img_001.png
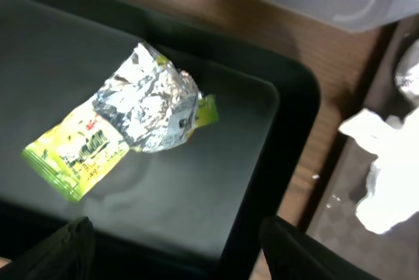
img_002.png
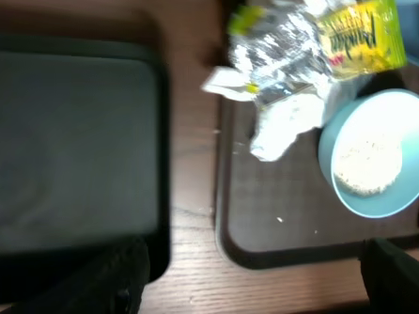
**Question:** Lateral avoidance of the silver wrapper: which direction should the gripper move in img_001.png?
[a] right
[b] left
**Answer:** [a]

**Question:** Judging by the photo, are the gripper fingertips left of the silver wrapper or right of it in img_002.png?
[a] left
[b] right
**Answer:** [a]

